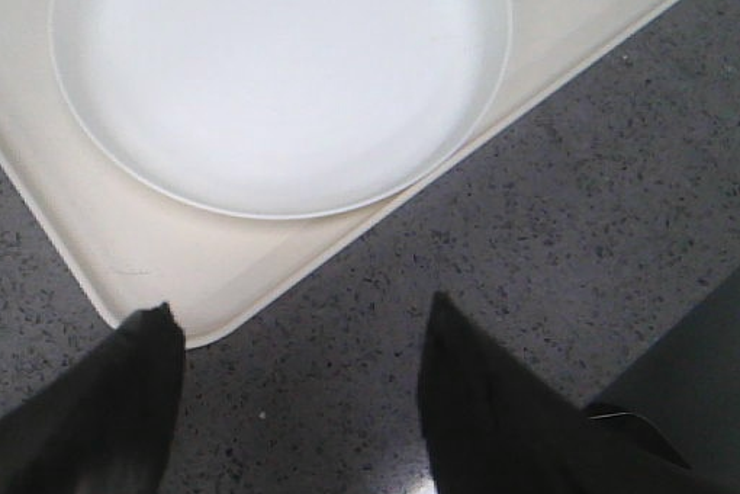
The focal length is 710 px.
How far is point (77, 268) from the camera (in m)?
0.26
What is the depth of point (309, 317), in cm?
26.4
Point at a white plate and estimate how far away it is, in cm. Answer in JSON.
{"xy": [279, 50], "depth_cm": 30.5}
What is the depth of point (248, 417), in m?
0.25
